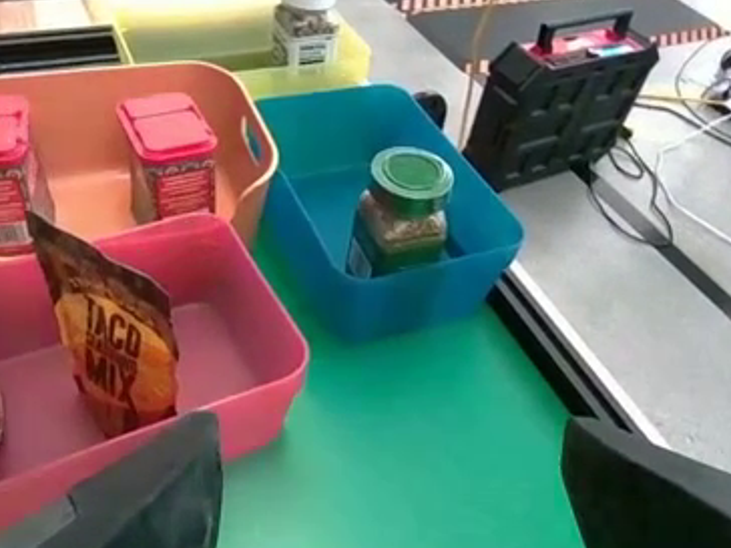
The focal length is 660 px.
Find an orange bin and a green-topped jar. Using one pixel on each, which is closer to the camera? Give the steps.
Orange bin: pixel (77, 95), depth ≈ 43.9 cm
Green-topped jar: pixel (398, 227), depth ≈ 35.6 cm
Comparison: 35.6 < 43.9
Closer: green-topped jar
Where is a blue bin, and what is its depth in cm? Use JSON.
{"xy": [336, 125], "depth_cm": 50.0}
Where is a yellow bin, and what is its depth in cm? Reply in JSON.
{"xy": [197, 25], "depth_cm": 58.0}
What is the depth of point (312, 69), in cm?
51.4
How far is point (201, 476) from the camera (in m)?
0.090
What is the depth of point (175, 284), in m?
0.393
